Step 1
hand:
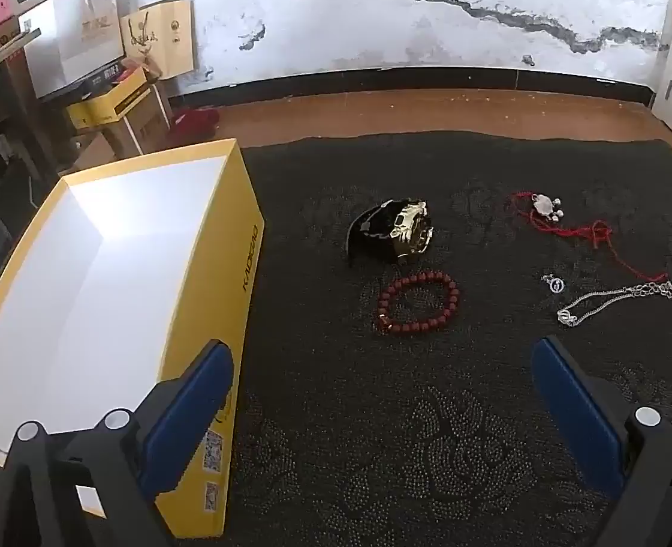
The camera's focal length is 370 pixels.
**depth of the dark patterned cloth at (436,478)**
The dark patterned cloth at (436,478) sits about 8.7 in away.

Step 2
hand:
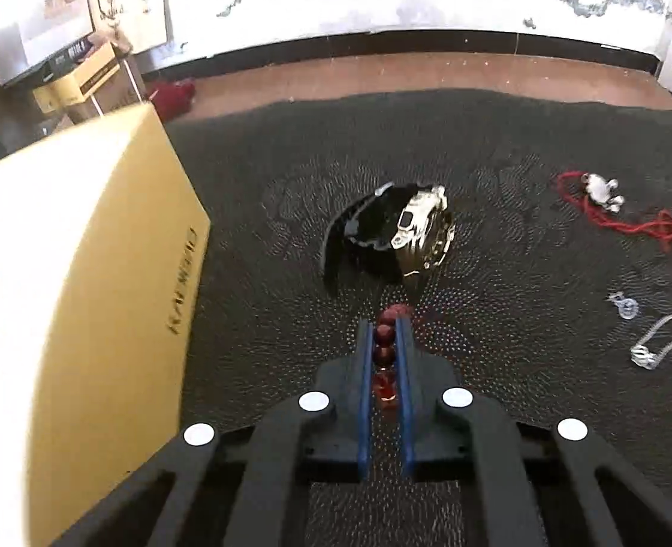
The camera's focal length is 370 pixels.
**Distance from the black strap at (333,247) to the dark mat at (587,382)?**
It's about 6.7 in.

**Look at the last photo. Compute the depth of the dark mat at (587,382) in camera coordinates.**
Its depth is about 6.6 in.

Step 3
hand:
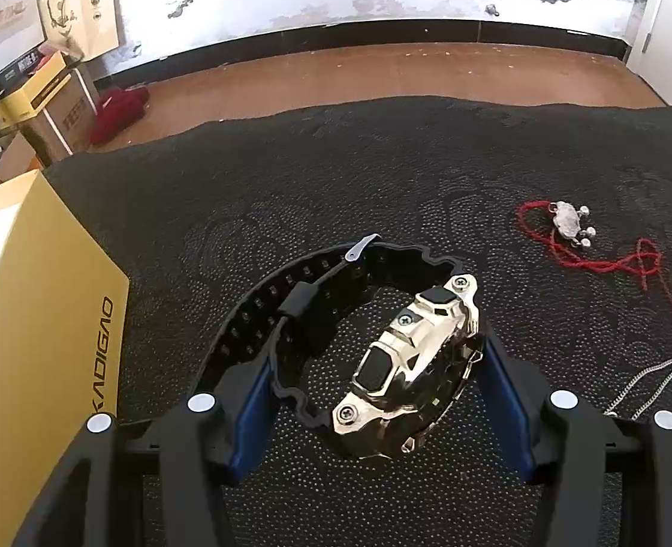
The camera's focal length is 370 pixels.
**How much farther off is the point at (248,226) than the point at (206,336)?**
That's about 1.5 in.

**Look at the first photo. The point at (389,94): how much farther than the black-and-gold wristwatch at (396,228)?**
It's 45.3 in farther away.

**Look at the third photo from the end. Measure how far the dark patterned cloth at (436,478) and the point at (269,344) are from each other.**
Approximately 6.7 in.

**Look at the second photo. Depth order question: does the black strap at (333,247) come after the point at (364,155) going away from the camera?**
no

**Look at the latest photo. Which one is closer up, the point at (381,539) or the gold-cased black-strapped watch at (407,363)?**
The gold-cased black-strapped watch at (407,363), by the look of it.

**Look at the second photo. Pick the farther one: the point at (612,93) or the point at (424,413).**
the point at (612,93)

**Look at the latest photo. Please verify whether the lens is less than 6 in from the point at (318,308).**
yes

